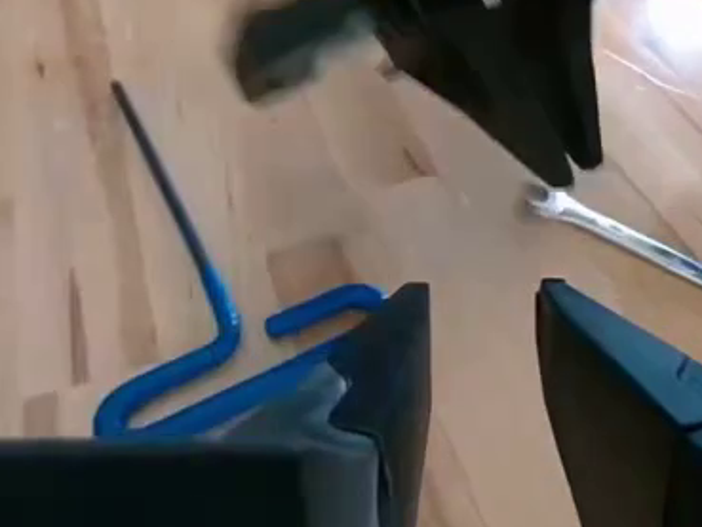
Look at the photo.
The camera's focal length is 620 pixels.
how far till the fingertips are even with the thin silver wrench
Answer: 15.5 cm
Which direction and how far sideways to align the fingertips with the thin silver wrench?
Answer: Right 8.7 cm
